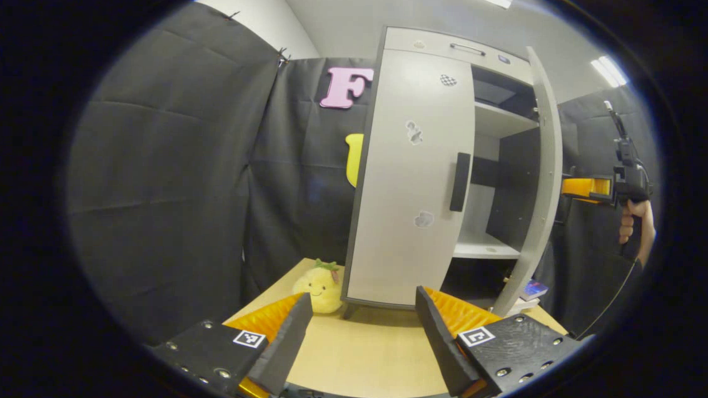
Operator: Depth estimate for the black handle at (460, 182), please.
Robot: 44.5 cm.
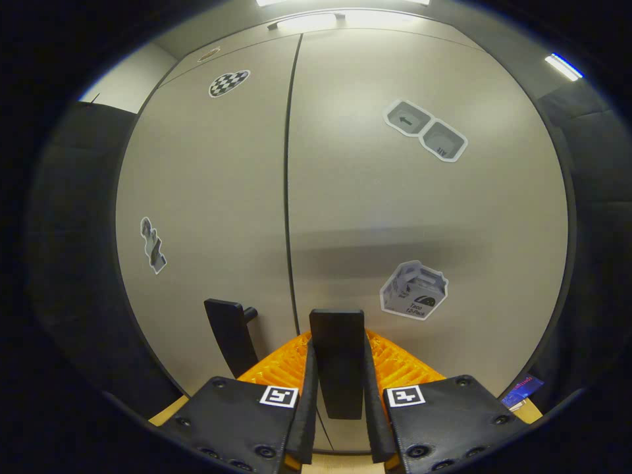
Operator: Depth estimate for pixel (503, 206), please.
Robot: 10.6 cm.
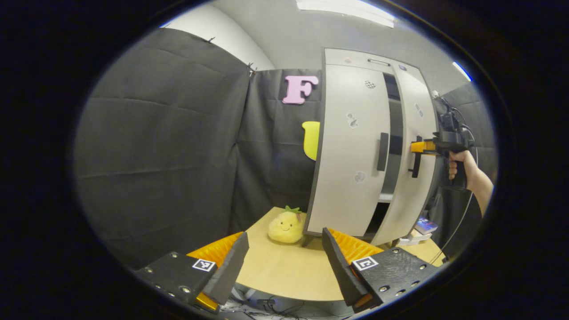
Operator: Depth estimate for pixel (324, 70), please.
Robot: 48.9 cm.
